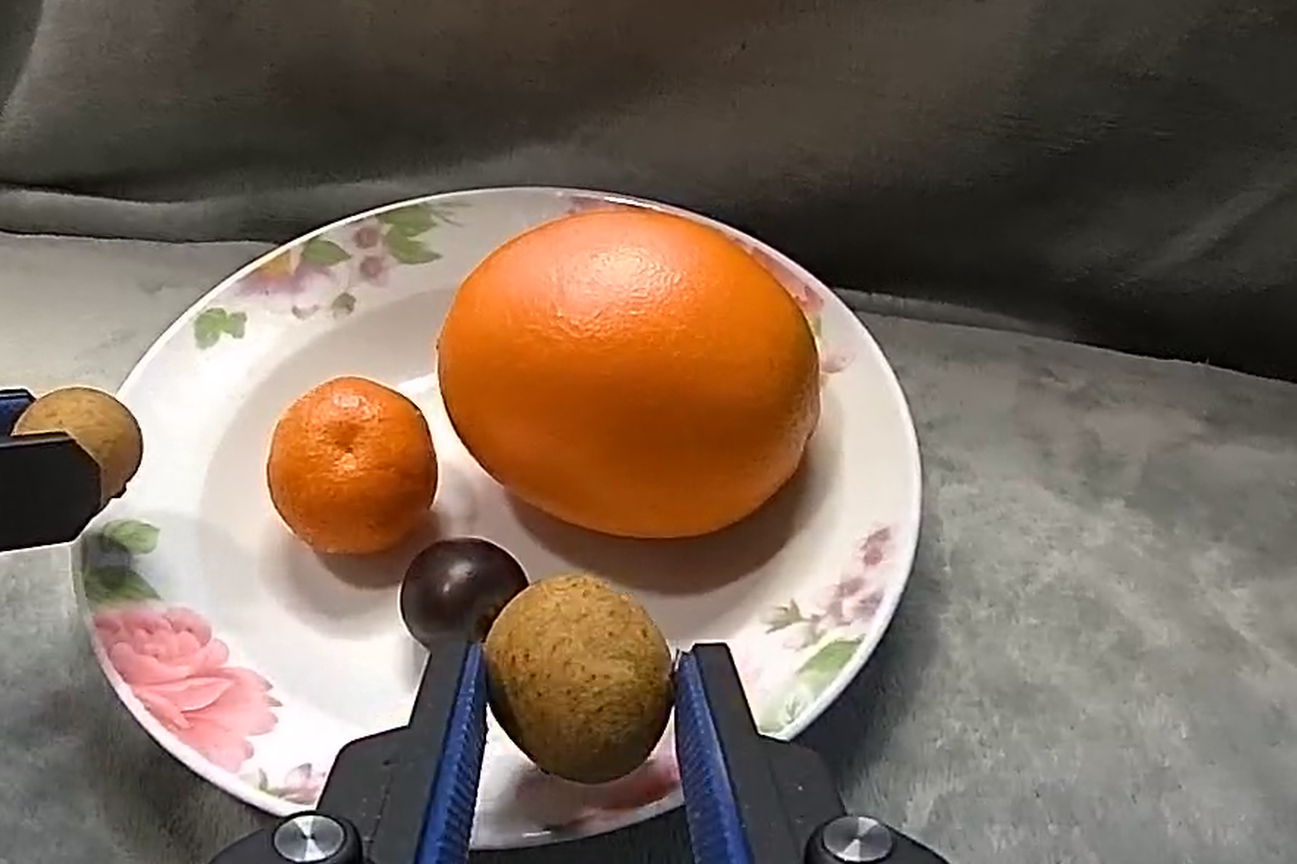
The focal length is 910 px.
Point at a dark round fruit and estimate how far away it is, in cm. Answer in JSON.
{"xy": [457, 584], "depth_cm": 16.8}
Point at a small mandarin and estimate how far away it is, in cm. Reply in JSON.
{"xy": [351, 463], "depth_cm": 17.9}
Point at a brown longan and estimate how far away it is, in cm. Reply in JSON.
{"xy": [90, 434], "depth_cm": 14.5}
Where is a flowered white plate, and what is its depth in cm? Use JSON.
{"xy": [212, 569], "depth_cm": 18.2}
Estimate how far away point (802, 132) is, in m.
0.229
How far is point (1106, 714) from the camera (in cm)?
15.8
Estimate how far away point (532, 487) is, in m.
0.178
